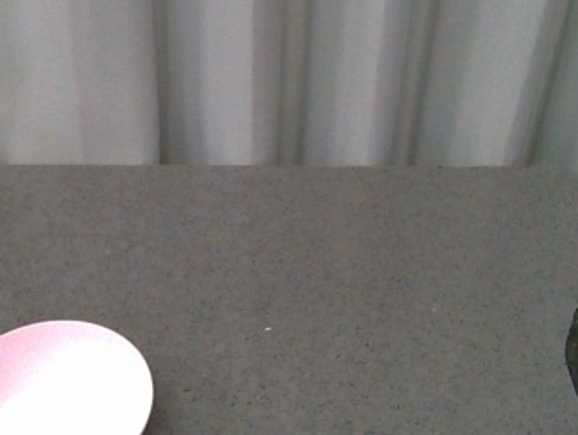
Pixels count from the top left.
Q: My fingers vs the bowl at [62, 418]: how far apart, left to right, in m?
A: 0.102 m to the left, approximately.
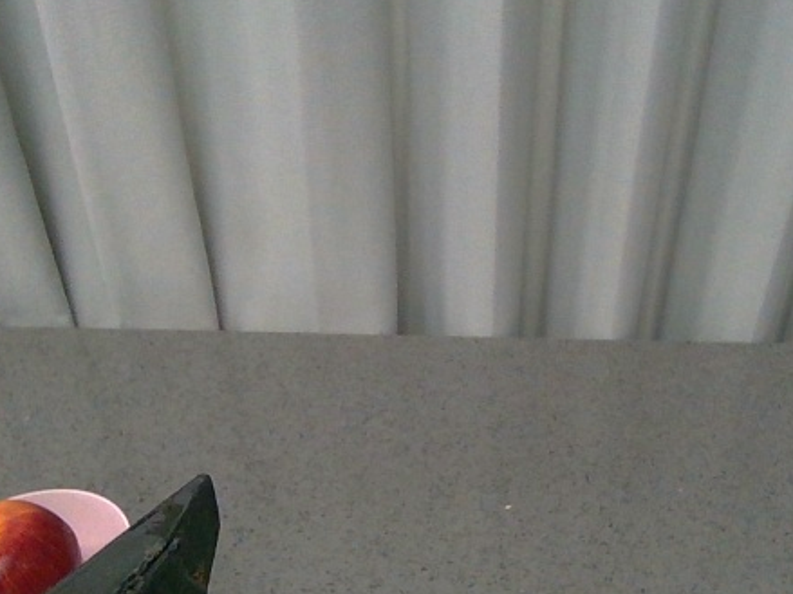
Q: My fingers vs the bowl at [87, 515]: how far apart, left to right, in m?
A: 0.223 m to the left, approximately.
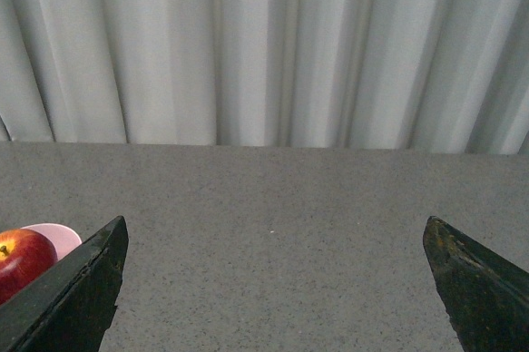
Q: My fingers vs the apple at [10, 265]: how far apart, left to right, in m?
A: 0.231 m to the left, approximately.
